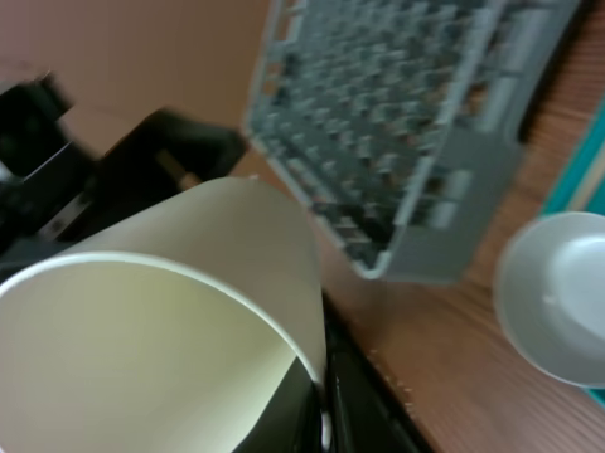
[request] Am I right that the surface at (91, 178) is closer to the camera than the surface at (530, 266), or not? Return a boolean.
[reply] True
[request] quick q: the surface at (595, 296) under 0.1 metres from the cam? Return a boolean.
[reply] False
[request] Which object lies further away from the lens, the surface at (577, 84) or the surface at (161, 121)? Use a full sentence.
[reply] In terms of distance to the camera, between the surface at (577, 84) and the surface at (161, 121) the larger belongs to the surface at (577, 84).
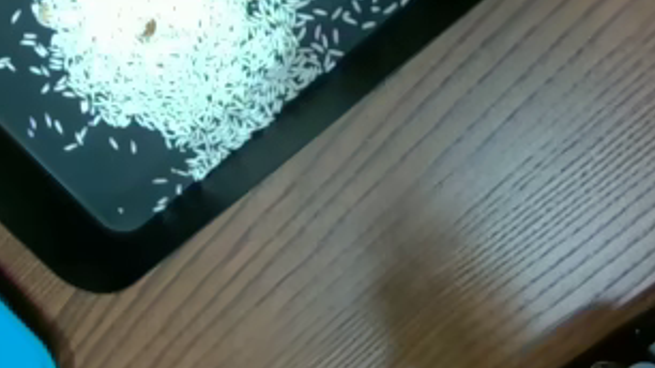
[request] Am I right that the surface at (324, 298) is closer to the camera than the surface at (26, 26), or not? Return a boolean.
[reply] False
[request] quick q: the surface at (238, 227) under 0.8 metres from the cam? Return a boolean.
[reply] True
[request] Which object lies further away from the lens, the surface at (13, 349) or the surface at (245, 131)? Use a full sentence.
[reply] In terms of distance to the camera, between the surface at (13, 349) and the surface at (245, 131) the larger belongs to the surface at (13, 349).
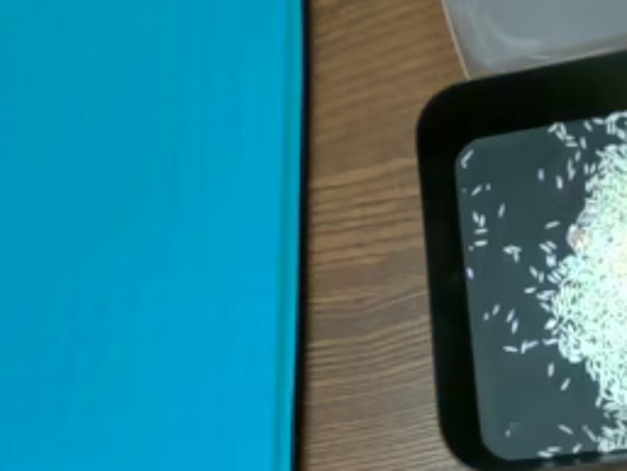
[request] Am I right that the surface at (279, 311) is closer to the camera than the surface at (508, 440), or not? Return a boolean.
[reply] False
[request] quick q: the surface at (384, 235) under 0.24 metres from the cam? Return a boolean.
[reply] False
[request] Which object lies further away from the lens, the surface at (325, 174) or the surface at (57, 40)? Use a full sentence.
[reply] In terms of distance to the camera, between the surface at (325, 174) and the surface at (57, 40) the larger belongs to the surface at (57, 40).
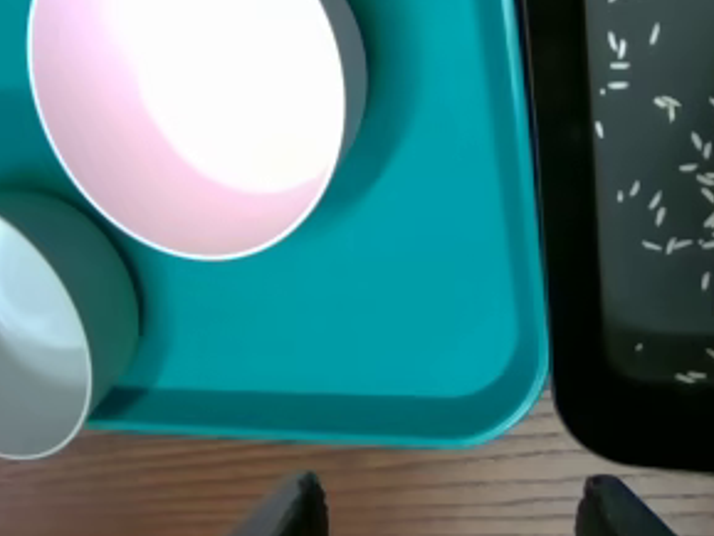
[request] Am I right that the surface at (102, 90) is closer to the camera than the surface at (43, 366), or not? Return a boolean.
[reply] True
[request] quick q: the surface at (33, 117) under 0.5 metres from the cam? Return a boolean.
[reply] True
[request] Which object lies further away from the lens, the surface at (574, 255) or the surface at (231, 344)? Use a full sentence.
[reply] In terms of distance to the camera, between the surface at (574, 255) and the surface at (231, 344) the larger belongs to the surface at (231, 344).
